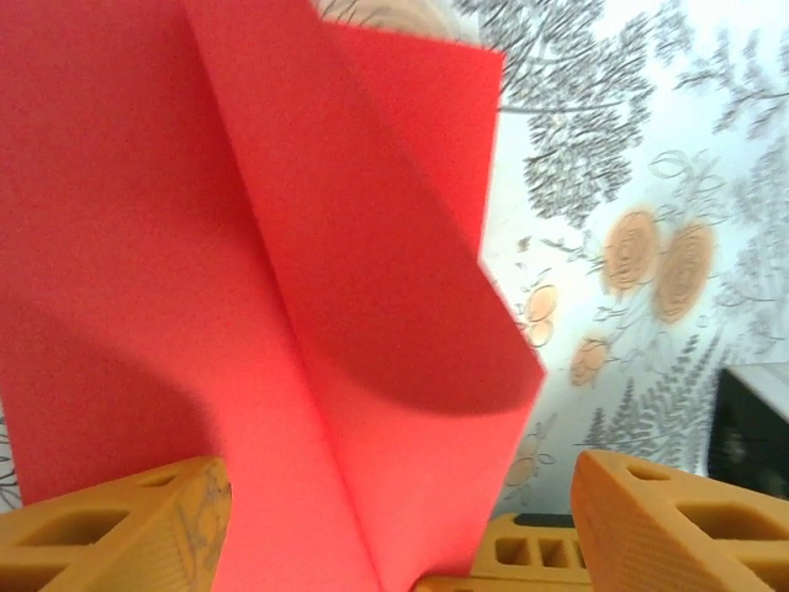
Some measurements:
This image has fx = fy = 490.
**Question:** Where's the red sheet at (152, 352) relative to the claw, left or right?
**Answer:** left

